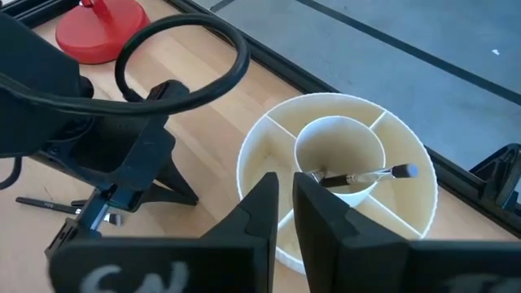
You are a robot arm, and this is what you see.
[request] Filling the blank in 'the dark-handled brush at (x=63, y=207) is to the ___ of the makeup brush at (x=402, y=171)', which word makes it false, right or left?
(A) right
(B) left
[reply] (A)
[request] After rotating the image a quarter turn to the left, would the cup at (x=339, y=147) sit below or above the dark-handled brush at (x=63, y=207)?
(A) above
(B) below
[reply] (A)
[request] A gripper starting at the camera moves straight at a fixed speed. Which of the dark-handled brush at (x=63, y=207) or the cup at (x=339, y=147) takes more time to reach?
(A) the dark-handled brush
(B) the cup
[reply] (A)
[request] To focus on the dark-handled brush at (x=63, y=207) instead of the cup at (x=339, y=147), should a photographer set the lens farther or nearer?
(A) farther
(B) nearer
[reply] (A)
[request] If you slide a sheet of paper down over the printed photo from its top edge, which of the dark-handled brush at (x=63, y=207) or the cup at (x=339, y=147) gets hidden first?
(A) the dark-handled brush
(B) the cup
[reply] (B)
